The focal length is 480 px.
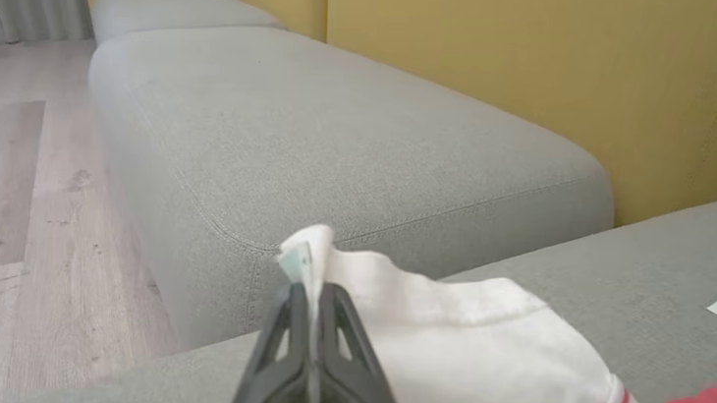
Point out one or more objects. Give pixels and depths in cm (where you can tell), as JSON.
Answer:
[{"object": "sofa", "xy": [320, 132], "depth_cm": 61.1}, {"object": "white sleeve", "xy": [468, 357]}]

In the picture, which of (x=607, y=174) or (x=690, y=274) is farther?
(x=607, y=174)

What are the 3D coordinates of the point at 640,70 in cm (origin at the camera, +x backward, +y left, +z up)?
(-67.8, -36.6, 16.9)

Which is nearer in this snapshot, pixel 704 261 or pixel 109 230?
pixel 704 261

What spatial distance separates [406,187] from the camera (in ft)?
1.71

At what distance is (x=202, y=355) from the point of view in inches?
10.86

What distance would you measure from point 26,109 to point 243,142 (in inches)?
63.63

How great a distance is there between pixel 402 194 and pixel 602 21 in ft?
1.40

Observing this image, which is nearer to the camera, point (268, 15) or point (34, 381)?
point (34, 381)

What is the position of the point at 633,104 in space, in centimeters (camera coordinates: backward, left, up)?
(-68.9, -36.4, 12.7)

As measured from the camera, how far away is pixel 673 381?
253 mm

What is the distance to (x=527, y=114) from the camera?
0.85 meters

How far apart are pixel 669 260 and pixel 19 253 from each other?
1.09 m

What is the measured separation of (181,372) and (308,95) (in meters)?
0.56

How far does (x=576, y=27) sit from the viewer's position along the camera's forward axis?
2.480 ft

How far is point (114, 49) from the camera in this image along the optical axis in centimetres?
108.7

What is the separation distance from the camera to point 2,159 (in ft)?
4.33

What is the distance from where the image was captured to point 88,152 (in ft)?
4.61
